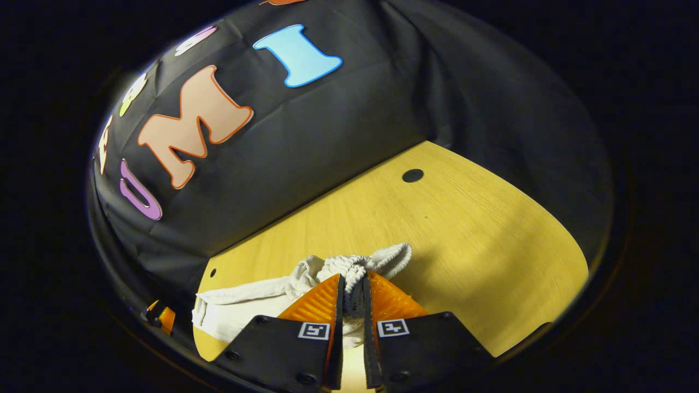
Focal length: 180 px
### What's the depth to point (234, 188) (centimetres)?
44.7 cm

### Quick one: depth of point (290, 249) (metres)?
0.404 m

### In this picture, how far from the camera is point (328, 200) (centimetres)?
49.9 cm

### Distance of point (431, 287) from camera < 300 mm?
yes

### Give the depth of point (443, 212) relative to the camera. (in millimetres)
282 mm

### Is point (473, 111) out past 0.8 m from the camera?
no

